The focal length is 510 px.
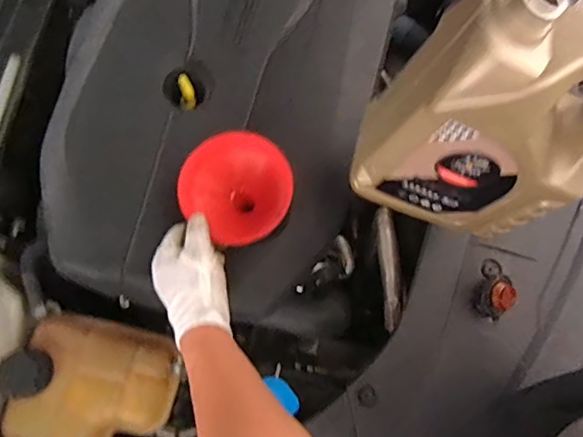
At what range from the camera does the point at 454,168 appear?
1.567 feet

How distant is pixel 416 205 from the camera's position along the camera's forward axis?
0.55m

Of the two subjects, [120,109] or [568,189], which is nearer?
[568,189]

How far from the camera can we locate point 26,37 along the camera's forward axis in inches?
26.67

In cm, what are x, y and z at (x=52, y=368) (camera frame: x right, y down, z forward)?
(-28.0, 17.5, 60.1)

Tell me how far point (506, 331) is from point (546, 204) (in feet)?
0.78

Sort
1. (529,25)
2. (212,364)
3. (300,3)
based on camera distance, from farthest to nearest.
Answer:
(300,3) > (212,364) > (529,25)

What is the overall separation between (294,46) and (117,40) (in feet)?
0.77

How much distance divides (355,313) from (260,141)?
37.1 cm

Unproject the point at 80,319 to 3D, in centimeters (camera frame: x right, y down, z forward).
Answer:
(-25.6, 12.4, 62.5)

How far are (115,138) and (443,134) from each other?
401mm

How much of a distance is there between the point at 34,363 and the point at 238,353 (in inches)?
10.71

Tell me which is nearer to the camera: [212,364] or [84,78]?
[212,364]

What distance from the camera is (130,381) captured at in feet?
1.96

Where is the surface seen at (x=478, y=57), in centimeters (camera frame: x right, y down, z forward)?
(14.3, -12.3, 38.2)

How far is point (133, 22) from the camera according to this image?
0.65 metres

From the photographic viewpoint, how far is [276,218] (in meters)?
0.59

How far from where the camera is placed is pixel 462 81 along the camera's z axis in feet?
1.29

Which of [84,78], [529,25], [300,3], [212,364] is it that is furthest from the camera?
[300,3]

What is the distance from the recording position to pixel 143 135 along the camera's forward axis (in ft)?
2.11

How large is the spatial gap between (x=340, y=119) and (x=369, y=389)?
0.37 meters

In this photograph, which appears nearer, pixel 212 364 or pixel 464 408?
pixel 212 364

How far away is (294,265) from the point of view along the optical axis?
2.570ft
